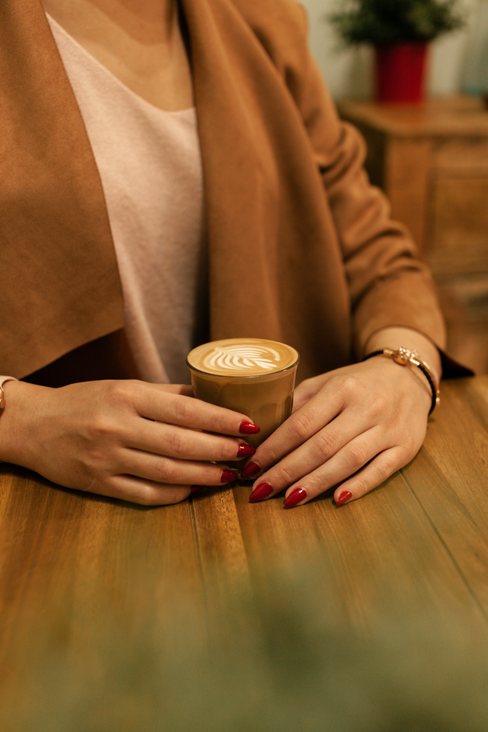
Question: How wide do my fingers need to spread to hold the red flower pot? Use cm. Round it.
Answer: Approx. 10 centimeters

Question: Which is nearer in depth, the red flower pot or the pink top?
Answer: The pink top

Question: How long is the glass coffee cup? Use cm. Round it.
Answer: Approx. 8 centimeters

Question: Between the pink top at (x=147, y=211) and the black cord bracelet at (x=413, y=360), what's the distance? Use cm. Round it.
Answer: Approx. 28 centimeters

